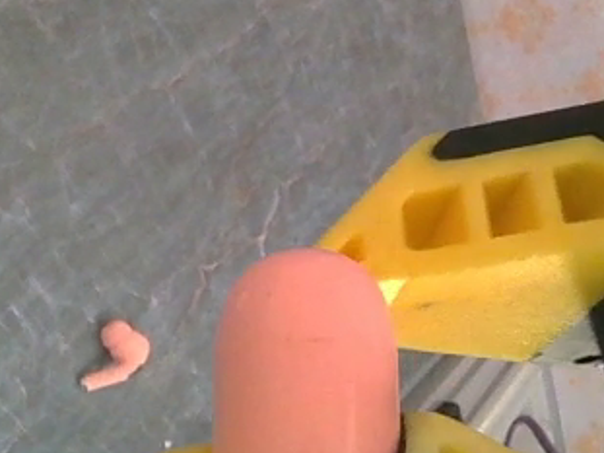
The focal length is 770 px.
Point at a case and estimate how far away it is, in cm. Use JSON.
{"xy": [305, 417], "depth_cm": 7.6}
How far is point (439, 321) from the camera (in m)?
0.139
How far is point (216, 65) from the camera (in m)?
0.391
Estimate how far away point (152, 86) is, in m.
0.353
